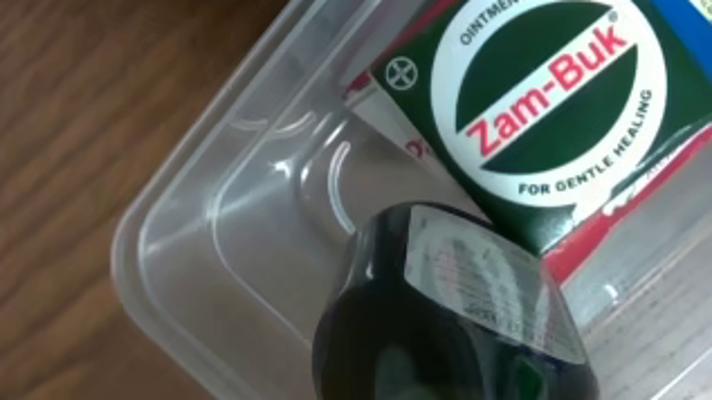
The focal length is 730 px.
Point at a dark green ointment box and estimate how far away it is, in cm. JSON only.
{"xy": [549, 86], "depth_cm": 17.2}
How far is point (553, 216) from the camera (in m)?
0.18
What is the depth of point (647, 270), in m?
0.25
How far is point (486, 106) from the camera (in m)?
0.17
